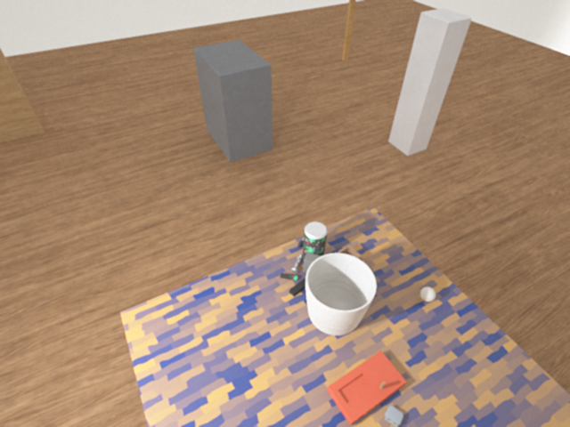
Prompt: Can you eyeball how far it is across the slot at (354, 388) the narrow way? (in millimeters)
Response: 33 millimeters.

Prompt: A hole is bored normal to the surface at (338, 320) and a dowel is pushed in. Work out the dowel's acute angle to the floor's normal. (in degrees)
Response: 85°.

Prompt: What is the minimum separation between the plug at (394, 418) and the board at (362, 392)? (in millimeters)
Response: 16 millimeters.

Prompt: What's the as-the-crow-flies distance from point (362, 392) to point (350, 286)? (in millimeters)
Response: 273 millimeters.

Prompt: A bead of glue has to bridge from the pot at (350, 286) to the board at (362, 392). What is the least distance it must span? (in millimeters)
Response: 79 millimeters.

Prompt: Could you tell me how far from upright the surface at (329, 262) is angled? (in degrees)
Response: 4°.

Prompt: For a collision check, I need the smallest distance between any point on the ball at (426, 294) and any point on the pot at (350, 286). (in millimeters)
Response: 169 millimeters.

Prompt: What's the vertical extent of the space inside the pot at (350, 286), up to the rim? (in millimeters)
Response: 141 millimeters.

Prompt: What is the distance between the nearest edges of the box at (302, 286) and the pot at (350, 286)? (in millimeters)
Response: 30 millimeters.

